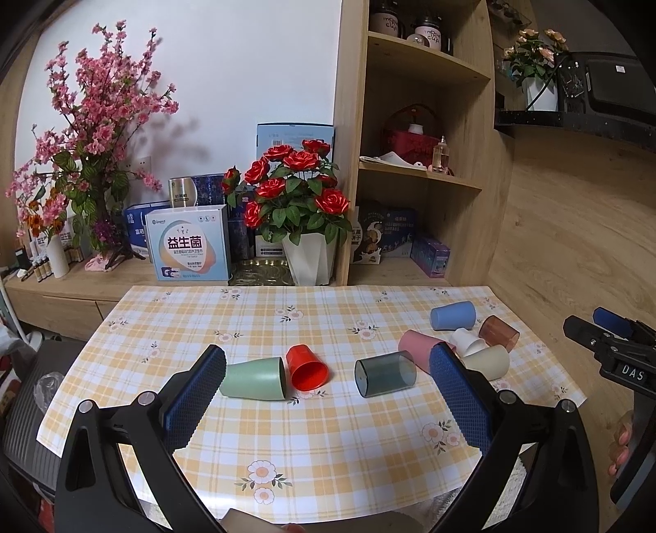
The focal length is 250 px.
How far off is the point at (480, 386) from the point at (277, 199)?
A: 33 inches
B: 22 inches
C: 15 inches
B: 22 inches
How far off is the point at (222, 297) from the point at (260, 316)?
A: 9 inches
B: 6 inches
B: 6 inches
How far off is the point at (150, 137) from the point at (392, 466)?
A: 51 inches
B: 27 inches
A: 51 inches
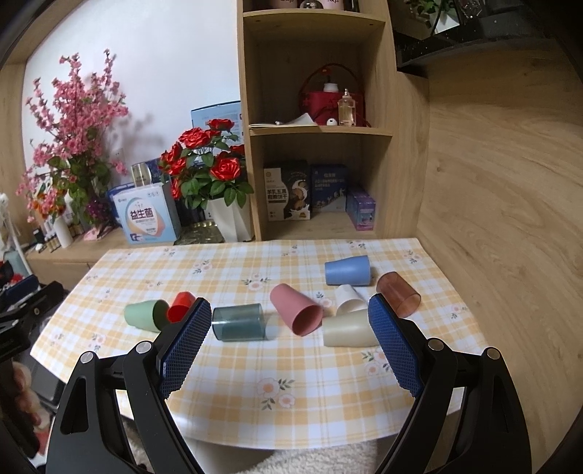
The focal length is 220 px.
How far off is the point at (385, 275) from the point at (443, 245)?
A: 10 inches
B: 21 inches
A: 10 inches
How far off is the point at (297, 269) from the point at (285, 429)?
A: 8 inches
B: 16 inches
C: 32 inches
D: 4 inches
B: 16 inches
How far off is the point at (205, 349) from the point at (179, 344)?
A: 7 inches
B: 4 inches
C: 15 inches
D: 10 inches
C: 15 inches
